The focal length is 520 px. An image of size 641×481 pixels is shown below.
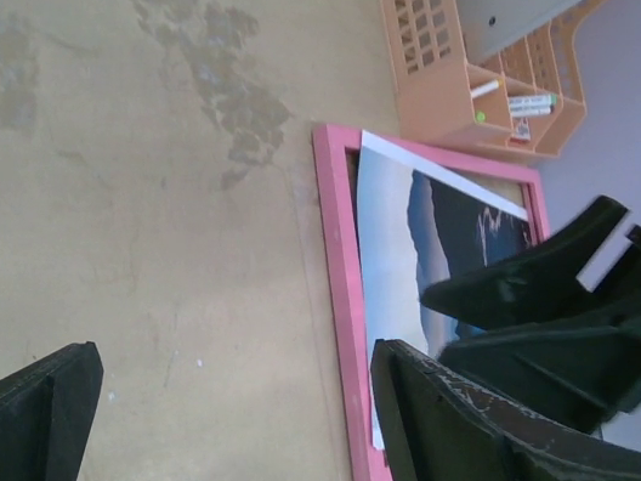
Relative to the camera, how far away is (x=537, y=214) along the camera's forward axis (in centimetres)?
79.2

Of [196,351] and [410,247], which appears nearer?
[196,351]

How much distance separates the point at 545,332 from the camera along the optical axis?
0.258 metres

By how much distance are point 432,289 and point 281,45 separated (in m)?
0.296

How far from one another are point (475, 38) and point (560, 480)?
0.590m

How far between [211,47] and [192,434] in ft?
1.025

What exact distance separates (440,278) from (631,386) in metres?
0.352

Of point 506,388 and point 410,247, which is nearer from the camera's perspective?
point 506,388

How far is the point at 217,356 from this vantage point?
0.389 m

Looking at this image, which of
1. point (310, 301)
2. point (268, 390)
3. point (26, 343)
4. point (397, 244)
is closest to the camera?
point (26, 343)

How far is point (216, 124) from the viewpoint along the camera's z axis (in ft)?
1.407

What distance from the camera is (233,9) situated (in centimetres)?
46.6

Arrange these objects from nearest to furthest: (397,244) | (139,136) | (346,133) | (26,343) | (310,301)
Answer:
(26,343)
(139,136)
(310,301)
(346,133)
(397,244)

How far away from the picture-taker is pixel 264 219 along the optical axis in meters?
0.447

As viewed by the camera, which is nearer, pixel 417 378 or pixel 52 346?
pixel 417 378

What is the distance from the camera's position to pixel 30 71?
32.9 centimetres

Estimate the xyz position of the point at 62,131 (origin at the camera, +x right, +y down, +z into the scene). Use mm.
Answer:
(-173, -73, 336)

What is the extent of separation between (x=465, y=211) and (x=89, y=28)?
0.477 meters

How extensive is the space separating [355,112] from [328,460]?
0.346 metres

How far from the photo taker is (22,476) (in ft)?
0.304

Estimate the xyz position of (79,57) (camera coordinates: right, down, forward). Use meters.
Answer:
(-0.170, -0.129, 0.355)

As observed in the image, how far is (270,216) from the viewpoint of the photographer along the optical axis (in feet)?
1.484

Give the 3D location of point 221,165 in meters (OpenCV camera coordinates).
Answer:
(-0.082, -0.061, 0.425)
